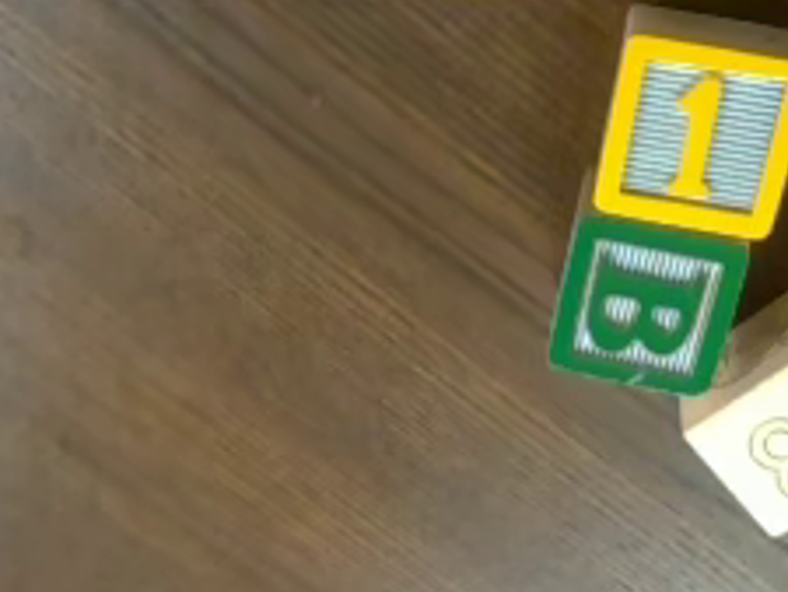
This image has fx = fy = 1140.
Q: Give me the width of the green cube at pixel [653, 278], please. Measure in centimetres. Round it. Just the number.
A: 3
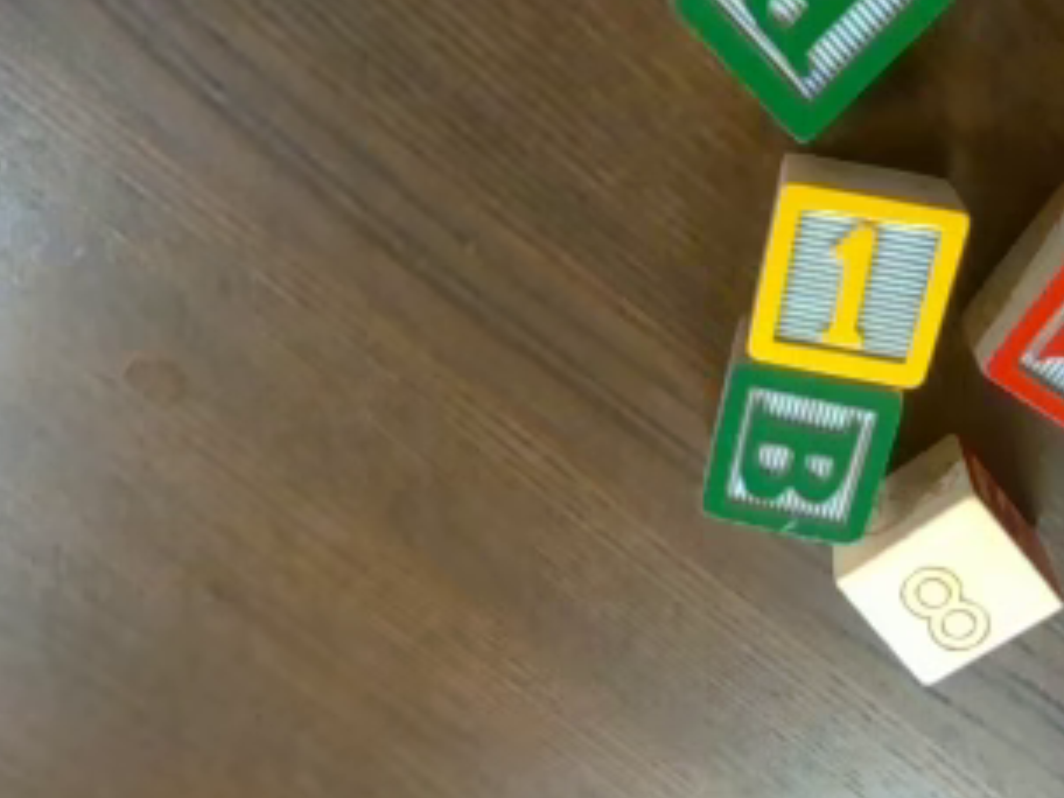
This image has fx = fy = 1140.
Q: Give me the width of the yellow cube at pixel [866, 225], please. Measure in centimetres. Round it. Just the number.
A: 3
